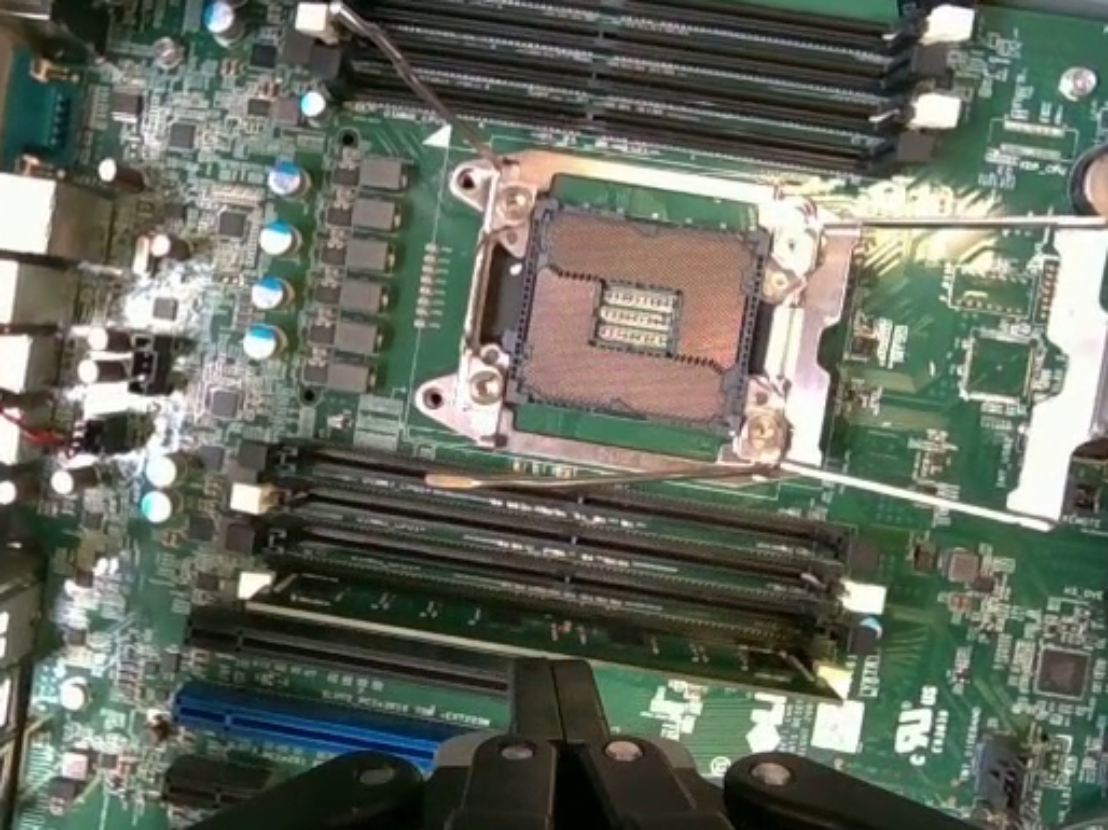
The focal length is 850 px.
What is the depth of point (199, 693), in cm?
21.5
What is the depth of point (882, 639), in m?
0.214
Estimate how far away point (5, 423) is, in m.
0.208
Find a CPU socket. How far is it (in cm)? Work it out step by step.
Position in the image: (684, 326)
Endpoints: (470, 293), (815, 347)
Size in pixels = √((815 − 470)² + (347 − 293)²) = 349 px
True size ≈ 8.5 cm
Depth = focal length × true size ÷ size in pixels = 850 × 8.5 ÷ 349 = 20.7 cm
